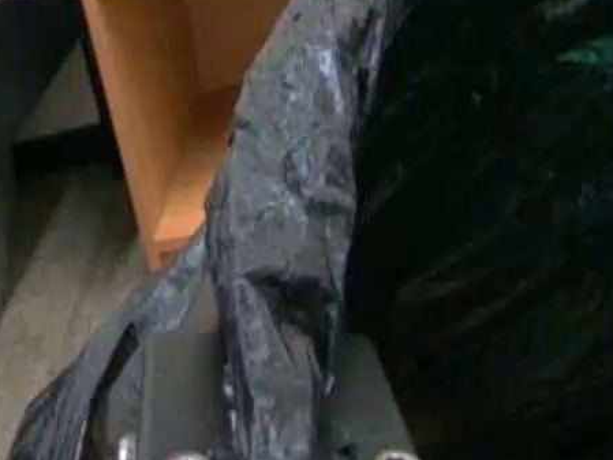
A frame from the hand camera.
Question: Give me the range from the camera to the black bag at (276, 380).
Answer: Its depth is about 9.9 cm.

Question: how about the spot at (261, 138), is it farther than 6 cm from the camera
Write 1 for yes and 0 for no.
Answer: 1

Question: So how far away from us is the spot at (559, 64) in this picture?
Answer: 18.7 cm, roughly.

